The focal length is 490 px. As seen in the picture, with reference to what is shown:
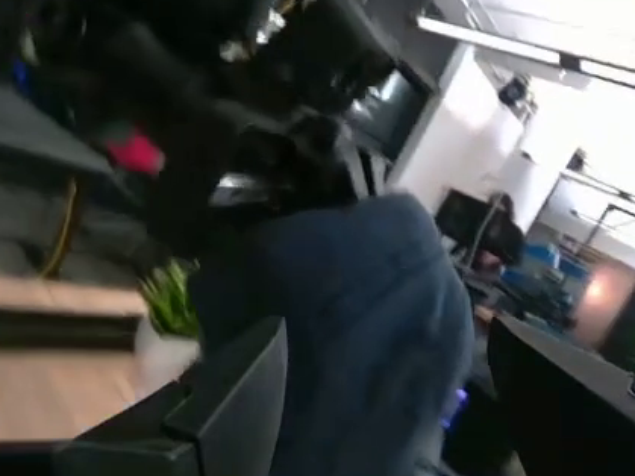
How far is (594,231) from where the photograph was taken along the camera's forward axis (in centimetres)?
402.6

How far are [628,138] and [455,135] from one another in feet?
5.637

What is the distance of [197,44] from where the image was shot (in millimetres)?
248

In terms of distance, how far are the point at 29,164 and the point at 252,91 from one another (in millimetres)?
925

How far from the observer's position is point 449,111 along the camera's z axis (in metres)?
5.294

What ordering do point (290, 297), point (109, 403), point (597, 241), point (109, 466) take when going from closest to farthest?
1. point (109, 466)
2. point (290, 297)
3. point (109, 403)
4. point (597, 241)

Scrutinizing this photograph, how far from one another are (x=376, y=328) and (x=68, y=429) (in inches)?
19.14

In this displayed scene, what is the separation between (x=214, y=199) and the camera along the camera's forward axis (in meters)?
0.165

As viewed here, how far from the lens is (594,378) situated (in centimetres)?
7.0

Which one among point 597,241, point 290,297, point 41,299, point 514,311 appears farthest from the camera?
point 597,241

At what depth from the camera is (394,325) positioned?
186 mm

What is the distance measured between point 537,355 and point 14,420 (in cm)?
58.0

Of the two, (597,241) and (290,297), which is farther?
(597,241)

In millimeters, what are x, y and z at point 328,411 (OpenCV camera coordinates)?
(4, 64, 178)

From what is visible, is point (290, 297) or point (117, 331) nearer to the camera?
point (290, 297)

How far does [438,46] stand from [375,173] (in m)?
5.535

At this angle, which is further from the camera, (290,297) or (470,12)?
(470,12)

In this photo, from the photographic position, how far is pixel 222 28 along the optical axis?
24.5 cm

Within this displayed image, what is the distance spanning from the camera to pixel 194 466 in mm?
57

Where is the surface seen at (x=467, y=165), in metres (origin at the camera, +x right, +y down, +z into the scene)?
(1.658, -0.792, 5.311)

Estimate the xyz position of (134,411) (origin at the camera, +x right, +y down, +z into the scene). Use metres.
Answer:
(-0.024, 0.023, 0.065)

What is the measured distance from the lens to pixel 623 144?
4135mm

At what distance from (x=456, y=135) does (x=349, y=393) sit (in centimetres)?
547.1
